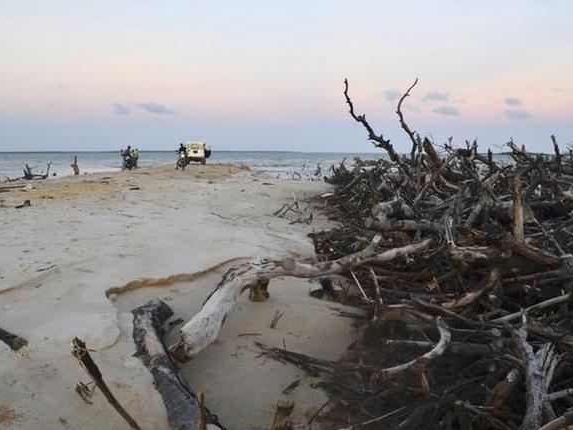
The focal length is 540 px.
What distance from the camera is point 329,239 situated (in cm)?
581

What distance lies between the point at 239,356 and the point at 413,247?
1438 mm

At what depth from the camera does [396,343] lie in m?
3.03

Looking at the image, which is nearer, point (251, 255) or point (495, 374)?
point (495, 374)

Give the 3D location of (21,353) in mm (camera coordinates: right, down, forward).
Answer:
(-1475, 774, 3163)

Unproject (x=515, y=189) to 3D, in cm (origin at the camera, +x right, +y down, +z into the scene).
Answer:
(144, -16, 332)

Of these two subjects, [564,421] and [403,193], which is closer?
[564,421]

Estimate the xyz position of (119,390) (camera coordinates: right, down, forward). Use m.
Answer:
(-0.86, 0.91, 2.91)

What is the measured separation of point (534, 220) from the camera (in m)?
3.64

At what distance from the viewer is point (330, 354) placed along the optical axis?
3671 mm

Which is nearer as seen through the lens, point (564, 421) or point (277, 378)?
point (564, 421)

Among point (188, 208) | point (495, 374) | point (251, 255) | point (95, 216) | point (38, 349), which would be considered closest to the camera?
point (495, 374)

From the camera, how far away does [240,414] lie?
309 cm

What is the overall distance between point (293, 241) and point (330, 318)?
3052mm

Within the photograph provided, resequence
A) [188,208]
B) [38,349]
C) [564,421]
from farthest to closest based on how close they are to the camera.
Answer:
[188,208]
[38,349]
[564,421]

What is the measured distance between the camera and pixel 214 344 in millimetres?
3686

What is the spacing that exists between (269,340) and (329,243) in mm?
2075

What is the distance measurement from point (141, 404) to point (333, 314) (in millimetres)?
1686

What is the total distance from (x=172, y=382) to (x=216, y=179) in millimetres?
13974

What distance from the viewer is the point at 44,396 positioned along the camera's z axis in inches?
112

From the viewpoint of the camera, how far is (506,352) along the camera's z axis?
8.43ft

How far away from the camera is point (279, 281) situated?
4691mm

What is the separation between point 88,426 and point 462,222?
296cm
